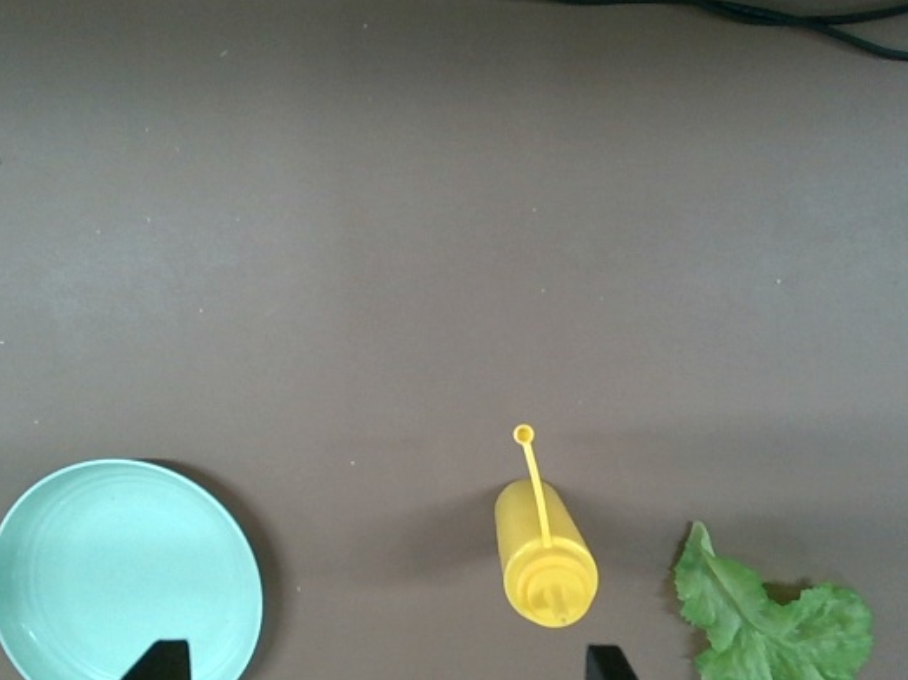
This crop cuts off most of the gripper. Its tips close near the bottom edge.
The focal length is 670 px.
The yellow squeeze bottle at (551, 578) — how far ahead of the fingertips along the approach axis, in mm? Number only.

160

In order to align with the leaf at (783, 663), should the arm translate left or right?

right

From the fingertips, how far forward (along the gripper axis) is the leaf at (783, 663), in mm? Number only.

291

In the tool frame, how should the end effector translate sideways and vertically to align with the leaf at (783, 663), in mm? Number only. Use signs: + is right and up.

259, -151

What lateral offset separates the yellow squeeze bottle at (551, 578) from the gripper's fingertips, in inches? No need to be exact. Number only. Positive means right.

3

